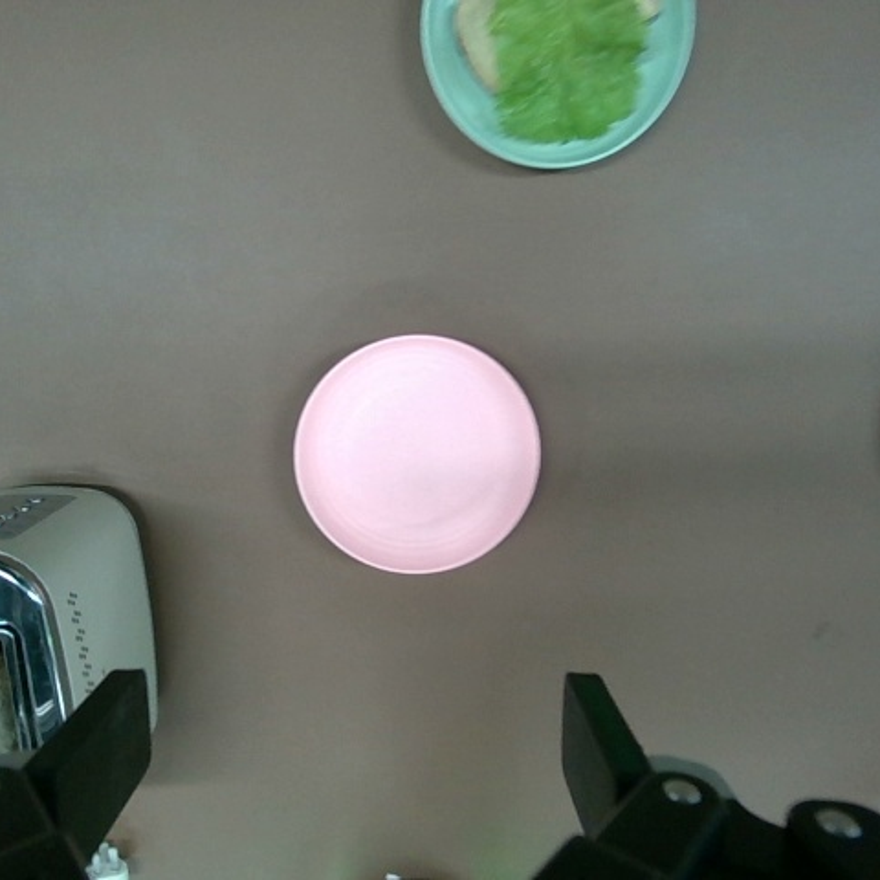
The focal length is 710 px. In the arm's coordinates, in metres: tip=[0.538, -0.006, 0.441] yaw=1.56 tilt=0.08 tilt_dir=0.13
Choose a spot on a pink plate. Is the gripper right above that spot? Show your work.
Pink plate: at (417, 457)
Going straight down, the gripper lands at: (381, 437)
Gap right in the image ≈ 0.029 m
Gap up in the image ≈ -0.018 m
Image right, in the arm's axes = (cos(yaw), sin(yaw)) = (cos(1.56), sin(1.56)) = (0.011, 1.000)
Image up, in the arm's axes = (-sin(yaw), cos(yaw)) = (-1.000, 0.011)
Move = gap right × image right + gap up × image up = 0.029 × (0.011, 1.000) + (-0.018) × (-1.000, 0.011) = (0.018, 0.029) m
New position = tip + move = (0.538, -0.006) + (0.018, 0.029) = (0.556, 0.023) m
Length of the move = √(0.018² + 0.029²) = 0.034 m
Lined up (within 0.02 m)? 0.034 ≥ 0.02, so no
